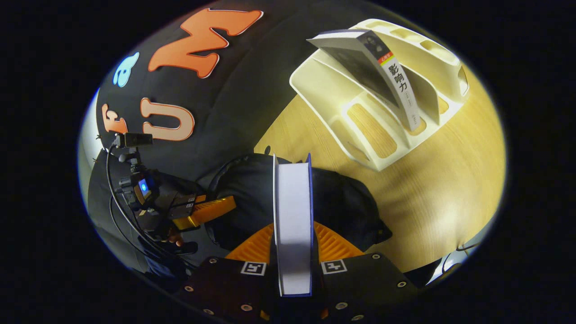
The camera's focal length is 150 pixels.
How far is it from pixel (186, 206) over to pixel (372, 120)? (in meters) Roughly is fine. 0.42
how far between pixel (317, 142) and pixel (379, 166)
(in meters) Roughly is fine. 0.22
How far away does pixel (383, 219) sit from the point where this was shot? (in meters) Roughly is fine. 0.23
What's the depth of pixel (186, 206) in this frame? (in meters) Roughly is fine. 0.17
